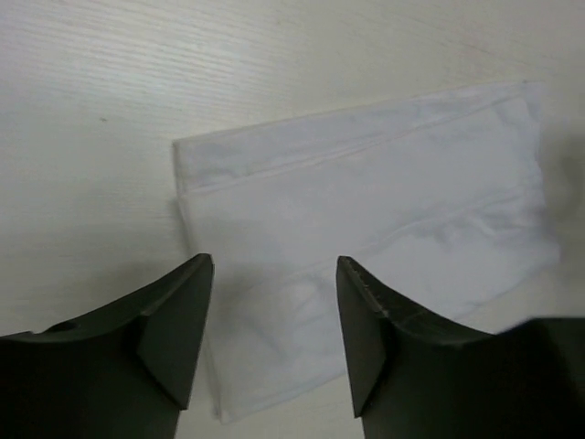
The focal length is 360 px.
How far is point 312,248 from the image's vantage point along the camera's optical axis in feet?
0.813

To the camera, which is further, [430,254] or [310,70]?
[430,254]

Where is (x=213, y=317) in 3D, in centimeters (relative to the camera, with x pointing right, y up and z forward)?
(-4.6, -6.0, 22.8)

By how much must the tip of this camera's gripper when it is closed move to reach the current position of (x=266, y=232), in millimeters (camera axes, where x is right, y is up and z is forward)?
(-7, 10, 83)

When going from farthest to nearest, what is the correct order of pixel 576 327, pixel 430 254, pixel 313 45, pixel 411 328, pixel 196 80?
pixel 430 254 → pixel 313 45 → pixel 196 80 → pixel 411 328 → pixel 576 327

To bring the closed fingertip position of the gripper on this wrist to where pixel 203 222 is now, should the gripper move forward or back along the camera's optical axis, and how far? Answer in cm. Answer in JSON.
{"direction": "forward", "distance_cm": 6.6}

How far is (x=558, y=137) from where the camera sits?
334mm

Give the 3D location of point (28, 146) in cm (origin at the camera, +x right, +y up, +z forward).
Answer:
(-12.6, 3.7, 17.4)

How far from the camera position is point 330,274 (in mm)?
257

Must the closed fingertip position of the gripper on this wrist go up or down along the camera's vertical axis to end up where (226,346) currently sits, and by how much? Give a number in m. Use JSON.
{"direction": "down", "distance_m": 0.064}

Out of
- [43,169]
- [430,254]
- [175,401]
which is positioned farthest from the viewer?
[430,254]

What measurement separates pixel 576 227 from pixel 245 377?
370 millimetres

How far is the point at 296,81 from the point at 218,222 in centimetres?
10.0

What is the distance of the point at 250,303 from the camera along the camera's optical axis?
236mm

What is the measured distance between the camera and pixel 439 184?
0.931 ft

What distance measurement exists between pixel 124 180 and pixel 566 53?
0.382m

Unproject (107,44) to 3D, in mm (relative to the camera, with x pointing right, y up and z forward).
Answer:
(-90, 90, 179)

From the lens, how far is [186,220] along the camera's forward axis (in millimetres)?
211

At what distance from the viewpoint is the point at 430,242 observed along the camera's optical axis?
0.290 m

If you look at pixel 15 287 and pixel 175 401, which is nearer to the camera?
pixel 175 401

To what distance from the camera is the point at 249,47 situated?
20.8 cm

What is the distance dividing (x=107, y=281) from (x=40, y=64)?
0.114 m

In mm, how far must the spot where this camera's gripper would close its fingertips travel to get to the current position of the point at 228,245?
80

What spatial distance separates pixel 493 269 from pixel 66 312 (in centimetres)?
34.0

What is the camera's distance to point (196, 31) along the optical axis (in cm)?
19.5

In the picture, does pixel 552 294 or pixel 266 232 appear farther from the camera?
pixel 552 294
